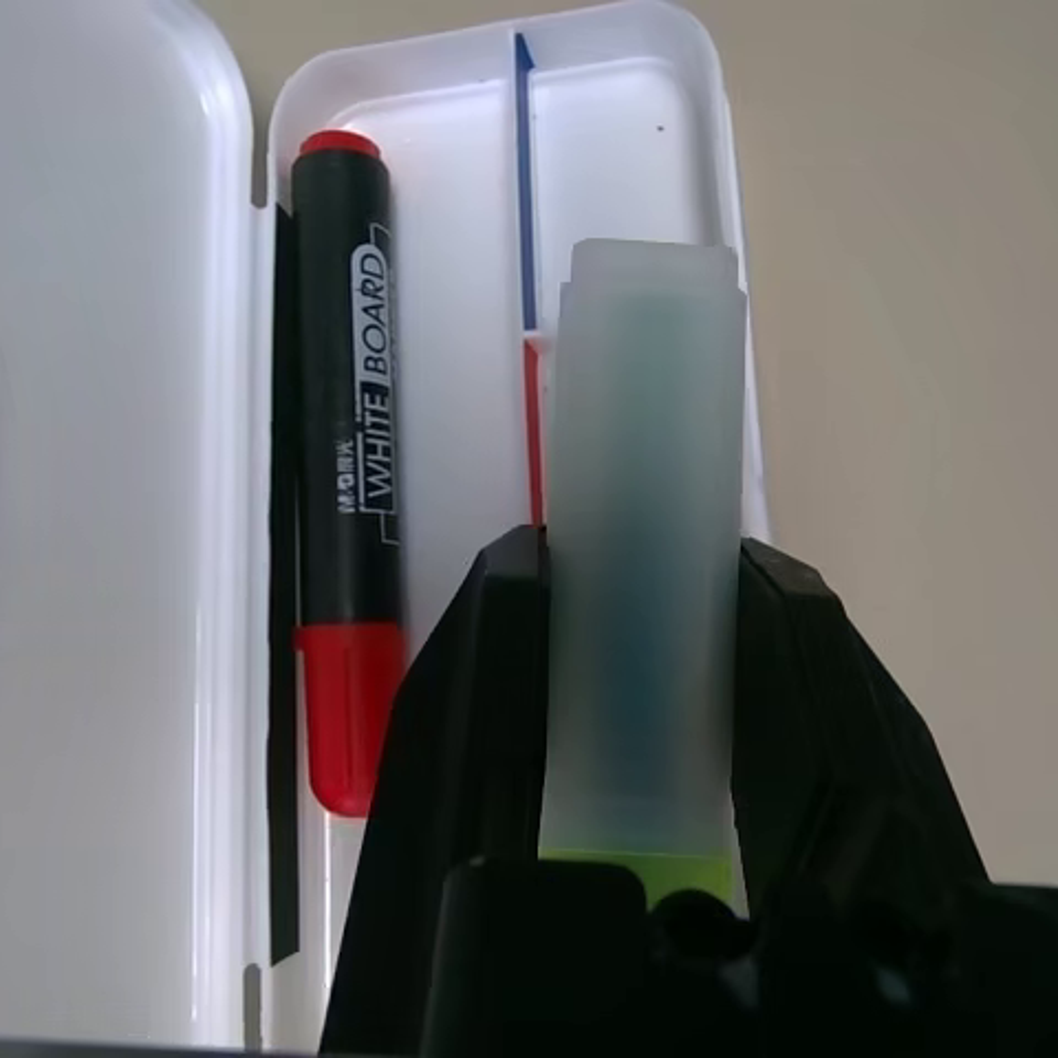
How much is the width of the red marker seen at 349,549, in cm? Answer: approx. 1.6 centimetres
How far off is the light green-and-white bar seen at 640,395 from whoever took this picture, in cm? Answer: approx. 10.9 centimetres
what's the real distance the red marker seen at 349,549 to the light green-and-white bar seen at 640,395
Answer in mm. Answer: approx. 65 millimetres
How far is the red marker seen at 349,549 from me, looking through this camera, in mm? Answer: approx. 149 millimetres
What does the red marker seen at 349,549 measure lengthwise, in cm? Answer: approx. 12.4 centimetres
